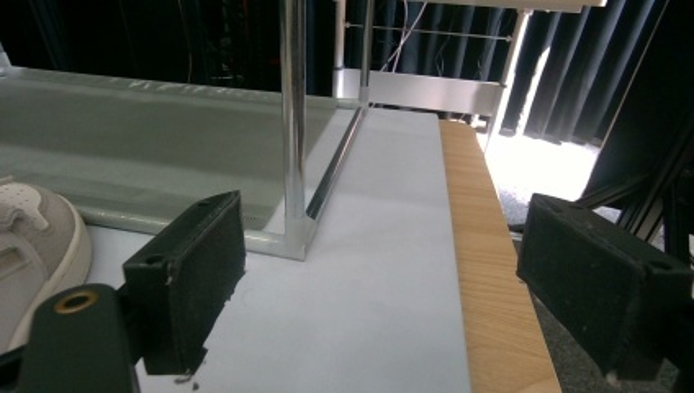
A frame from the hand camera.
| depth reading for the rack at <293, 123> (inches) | 6.2 |
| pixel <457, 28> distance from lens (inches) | 71.5 |
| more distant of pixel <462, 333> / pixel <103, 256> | pixel <103, 256> |
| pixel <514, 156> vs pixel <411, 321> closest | pixel <411, 321> |
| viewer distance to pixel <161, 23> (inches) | 67.5 |
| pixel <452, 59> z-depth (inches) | 74.6 |
